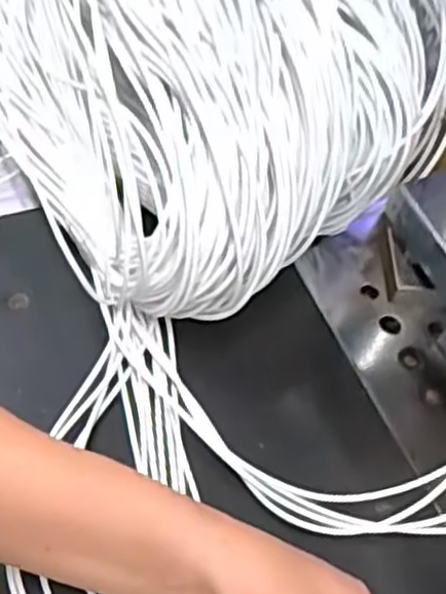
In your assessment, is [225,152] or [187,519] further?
[225,152]

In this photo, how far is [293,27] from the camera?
499 mm

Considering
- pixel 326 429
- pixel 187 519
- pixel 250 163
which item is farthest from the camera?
pixel 326 429

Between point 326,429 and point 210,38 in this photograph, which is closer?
point 210,38

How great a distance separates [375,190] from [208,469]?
21.8cm

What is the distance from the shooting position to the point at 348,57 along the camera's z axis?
53.0cm

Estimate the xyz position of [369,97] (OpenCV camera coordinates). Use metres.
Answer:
(0.088, -0.120, 0.533)

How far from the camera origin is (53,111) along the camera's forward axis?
55.4 centimetres

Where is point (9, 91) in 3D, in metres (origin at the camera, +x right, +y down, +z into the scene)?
(-0.150, -0.140, 0.553)

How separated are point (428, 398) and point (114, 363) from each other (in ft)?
0.679

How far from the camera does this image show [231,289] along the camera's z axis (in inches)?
18.77

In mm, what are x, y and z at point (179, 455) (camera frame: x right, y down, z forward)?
(-27, 99, 470)

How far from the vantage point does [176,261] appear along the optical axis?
45.8 cm

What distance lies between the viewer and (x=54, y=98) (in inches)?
21.61

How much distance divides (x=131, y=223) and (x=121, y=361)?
85 millimetres

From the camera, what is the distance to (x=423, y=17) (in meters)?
0.617

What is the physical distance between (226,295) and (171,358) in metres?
0.055

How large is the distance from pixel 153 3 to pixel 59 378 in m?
0.237

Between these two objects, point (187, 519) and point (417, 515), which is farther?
point (417, 515)

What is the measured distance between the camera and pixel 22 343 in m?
0.493

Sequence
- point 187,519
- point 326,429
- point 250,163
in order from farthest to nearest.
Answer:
point 326,429 → point 250,163 → point 187,519

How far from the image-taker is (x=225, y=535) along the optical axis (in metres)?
0.342

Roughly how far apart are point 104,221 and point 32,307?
7.5 cm
